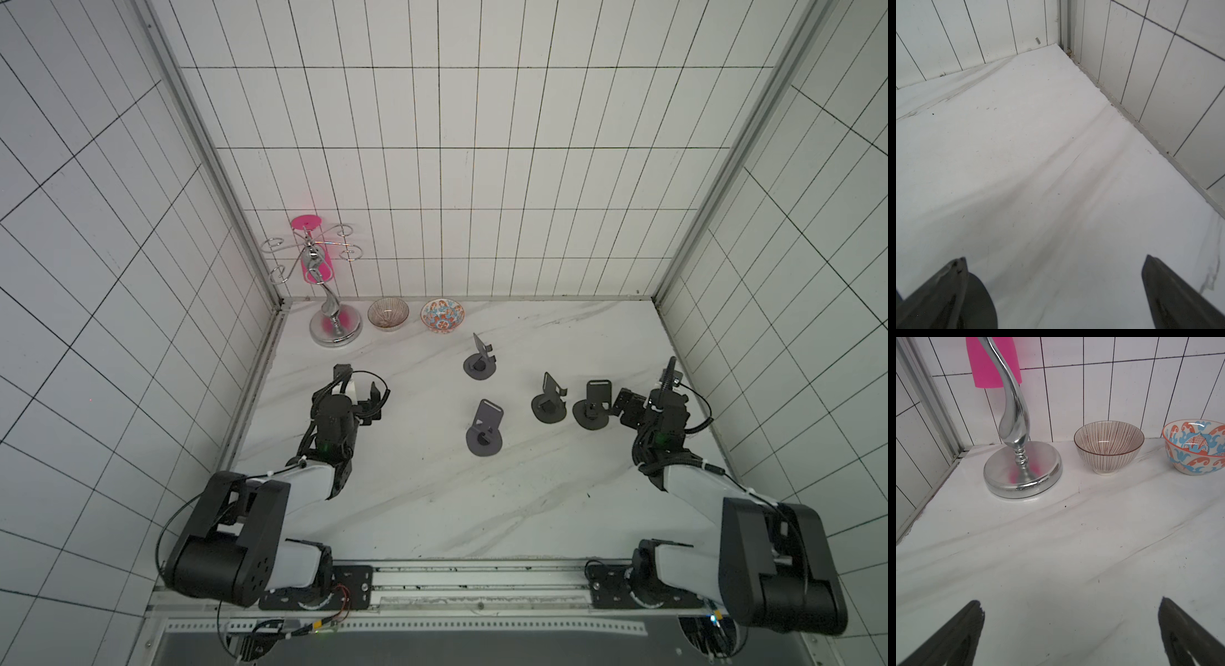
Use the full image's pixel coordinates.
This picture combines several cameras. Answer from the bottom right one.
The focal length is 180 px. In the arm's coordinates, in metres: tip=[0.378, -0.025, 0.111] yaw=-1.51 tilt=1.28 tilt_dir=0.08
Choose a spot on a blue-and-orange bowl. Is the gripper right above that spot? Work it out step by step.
Blue-and-orange bowl: at (1205, 446)
Where the gripper would land: (1069, 650)
Offset right in the picture ~ 0.254 m
Offset up in the picture ~ 0.273 m
Picture right, in the arm's axes = (cos(yaw), sin(yaw)) = (cos(-1.51), sin(-1.51)) = (0.061, -0.998)
Picture up, in the arm's axes = (-sin(yaw), cos(yaw)) = (0.998, 0.061)
Move = offset right * picture right + offset up * picture up = 0.254 * (0.061, -0.998) + 0.273 * (0.998, 0.061) = (0.288, -0.237) m
Target = tip + move = (0.378, -0.025) + (0.288, -0.237) = (0.666, -0.262) m
Length of the move = sqrt(0.288**2 + (-0.237)**2) = 0.373 m
Lined up (within 0.02 m)? 0.373 >= 0.02, so no
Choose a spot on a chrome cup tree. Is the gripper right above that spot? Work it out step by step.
Chrome cup tree: at (1021, 470)
Where the gripper would land: (1069, 650)
Offset right in the picture ~ -0.076 m
Offset up in the picture ~ 0.235 m
Picture right, in the arm's axes = (cos(yaw), sin(yaw)) = (cos(-1.51), sin(-1.51)) = (0.061, -0.998)
Picture up, in the arm's axes = (-sin(yaw), cos(yaw)) = (0.998, 0.061)
Move = offset right * picture right + offset up * picture up = -0.076 * (0.061, -0.998) + 0.235 * (0.998, 0.061) = (0.230, 0.090) m
Target = tip + move = (0.378, -0.025) + (0.230, 0.090) = (0.608, 0.065) m
Length of the move = sqrt(0.230**2 + 0.090**2) = 0.247 m
Lined up (within 0.02 m)? 0.247 >= 0.02, so no
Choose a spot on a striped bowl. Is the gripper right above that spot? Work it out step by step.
Striped bowl: at (1108, 446)
Where the gripper would land: (1069, 650)
Offset right in the picture ~ 0.085 m
Offset up in the picture ~ 0.288 m
Picture right, in the arm's axes = (cos(yaw), sin(yaw)) = (cos(-1.51), sin(-1.51)) = (0.061, -0.998)
Picture up, in the arm's axes = (-sin(yaw), cos(yaw)) = (0.998, 0.061)
Move = offset right * picture right + offset up * picture up = 0.085 * (0.061, -0.998) + 0.288 * (0.998, 0.061) = (0.293, -0.067) m
Target = tip + move = (0.378, -0.025) + (0.293, -0.067) = (0.671, -0.092) m
Length of the move = sqrt(0.293**2 + (-0.067)**2) = 0.301 m
Lined up (within 0.02 m)? 0.301 >= 0.02, so no
